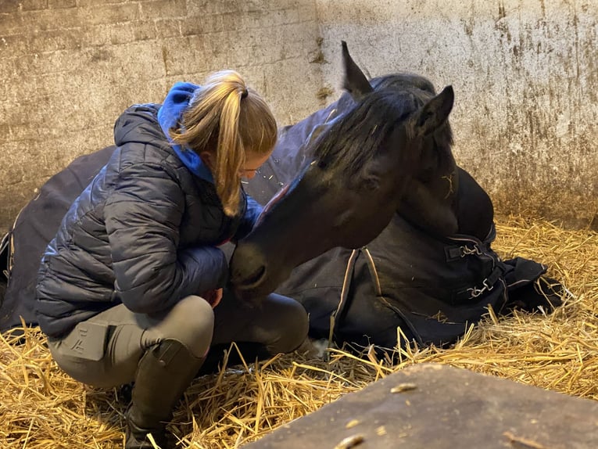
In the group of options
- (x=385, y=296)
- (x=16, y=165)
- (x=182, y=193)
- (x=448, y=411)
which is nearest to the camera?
(x=448, y=411)

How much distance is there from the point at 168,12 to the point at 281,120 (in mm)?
1044

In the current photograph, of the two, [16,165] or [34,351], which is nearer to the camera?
[34,351]

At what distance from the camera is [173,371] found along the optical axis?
2.13m

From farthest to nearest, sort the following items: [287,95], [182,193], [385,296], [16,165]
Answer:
[287,95] > [16,165] > [385,296] > [182,193]

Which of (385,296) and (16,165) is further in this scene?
(16,165)

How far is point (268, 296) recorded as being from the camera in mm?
2498

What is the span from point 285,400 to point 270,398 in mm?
53

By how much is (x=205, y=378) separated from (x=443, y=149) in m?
1.16

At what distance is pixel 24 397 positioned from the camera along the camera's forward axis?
101 inches

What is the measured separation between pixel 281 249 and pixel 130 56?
233 cm

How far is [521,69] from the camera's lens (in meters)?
4.04

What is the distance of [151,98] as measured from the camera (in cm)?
430

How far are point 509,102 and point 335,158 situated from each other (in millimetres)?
2158

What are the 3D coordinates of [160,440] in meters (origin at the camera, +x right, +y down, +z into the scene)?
(-0.43, 0.67, 2.23)

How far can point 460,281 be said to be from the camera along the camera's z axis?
9.74ft

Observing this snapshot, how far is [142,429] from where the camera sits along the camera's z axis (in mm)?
2189

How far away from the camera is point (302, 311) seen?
2545mm

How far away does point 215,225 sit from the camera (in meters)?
2.24

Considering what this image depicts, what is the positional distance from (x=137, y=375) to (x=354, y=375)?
796mm

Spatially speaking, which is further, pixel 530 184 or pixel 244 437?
pixel 530 184

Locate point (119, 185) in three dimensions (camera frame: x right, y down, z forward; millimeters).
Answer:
(-508, -110, 2033)

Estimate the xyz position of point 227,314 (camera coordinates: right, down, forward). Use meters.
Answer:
(-0.25, 0.31, 2.47)
